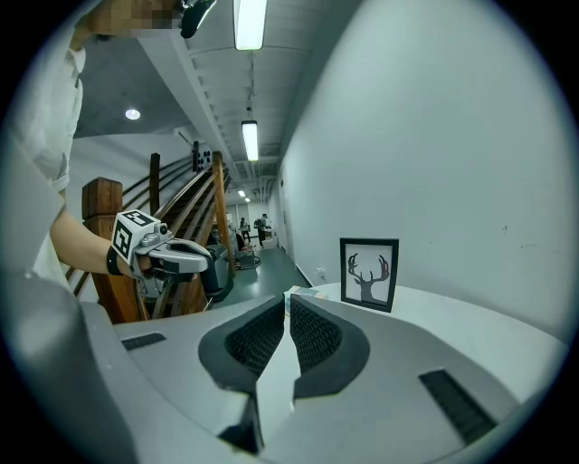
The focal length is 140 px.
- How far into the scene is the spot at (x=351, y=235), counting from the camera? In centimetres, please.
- 84.5 centimetres.
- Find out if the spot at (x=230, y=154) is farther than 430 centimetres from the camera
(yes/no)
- No.
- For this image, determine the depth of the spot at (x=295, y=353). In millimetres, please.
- 233 millimetres.
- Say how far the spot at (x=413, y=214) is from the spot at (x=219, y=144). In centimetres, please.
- 273.9 centimetres.
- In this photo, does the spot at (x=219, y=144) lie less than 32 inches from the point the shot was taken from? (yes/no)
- No.
